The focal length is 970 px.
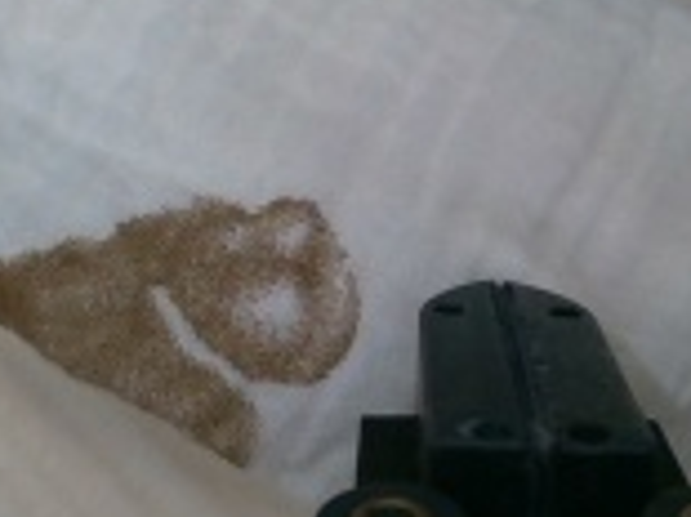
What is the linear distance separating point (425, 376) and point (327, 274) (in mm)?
22

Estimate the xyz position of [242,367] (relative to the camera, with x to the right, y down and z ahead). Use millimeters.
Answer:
(-10, 11, 97)

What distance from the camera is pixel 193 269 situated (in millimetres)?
103

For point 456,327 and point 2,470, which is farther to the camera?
point 2,470

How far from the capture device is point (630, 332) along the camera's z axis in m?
0.096

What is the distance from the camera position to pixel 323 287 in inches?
4.00

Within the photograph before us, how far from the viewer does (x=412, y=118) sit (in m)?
0.114

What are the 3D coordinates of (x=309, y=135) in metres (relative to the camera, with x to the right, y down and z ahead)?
(-0.004, -0.014, 0.114)

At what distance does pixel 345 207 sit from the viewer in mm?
108

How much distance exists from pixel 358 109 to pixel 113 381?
4.2cm

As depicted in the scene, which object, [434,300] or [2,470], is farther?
[2,470]

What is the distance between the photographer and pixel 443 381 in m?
0.082

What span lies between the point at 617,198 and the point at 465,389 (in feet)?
0.112

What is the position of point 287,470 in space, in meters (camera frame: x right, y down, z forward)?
(-0.005, 0.021, 0.094)

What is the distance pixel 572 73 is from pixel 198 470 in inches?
2.42

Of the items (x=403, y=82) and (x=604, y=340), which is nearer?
(x=604, y=340)

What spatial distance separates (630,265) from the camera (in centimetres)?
9.9

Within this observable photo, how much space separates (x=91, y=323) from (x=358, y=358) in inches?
1.06

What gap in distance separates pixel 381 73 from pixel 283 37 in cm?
1.4

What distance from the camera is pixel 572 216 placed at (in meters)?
0.104

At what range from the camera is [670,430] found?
92mm
